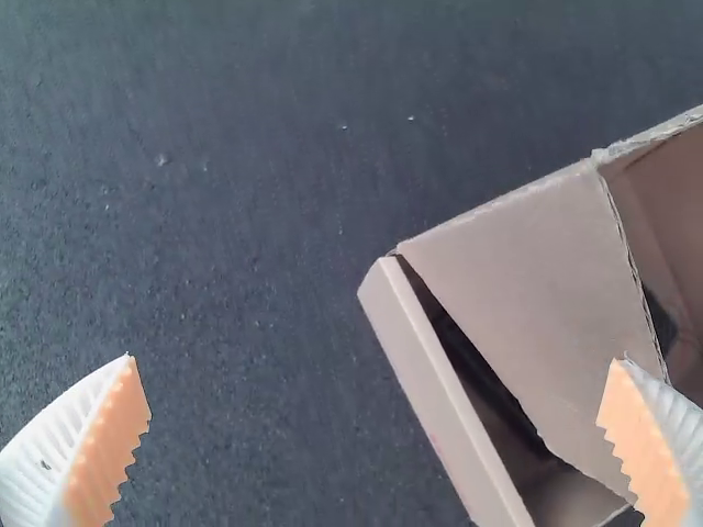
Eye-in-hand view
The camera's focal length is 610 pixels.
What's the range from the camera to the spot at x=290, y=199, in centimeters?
29.2 cm
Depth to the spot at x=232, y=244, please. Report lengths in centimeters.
28.3 cm
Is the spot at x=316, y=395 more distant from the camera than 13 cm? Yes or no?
Yes
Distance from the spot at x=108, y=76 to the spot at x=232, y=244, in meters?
0.126 m
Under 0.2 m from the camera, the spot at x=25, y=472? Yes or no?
Yes
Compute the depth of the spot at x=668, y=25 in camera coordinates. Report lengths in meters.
0.356 m
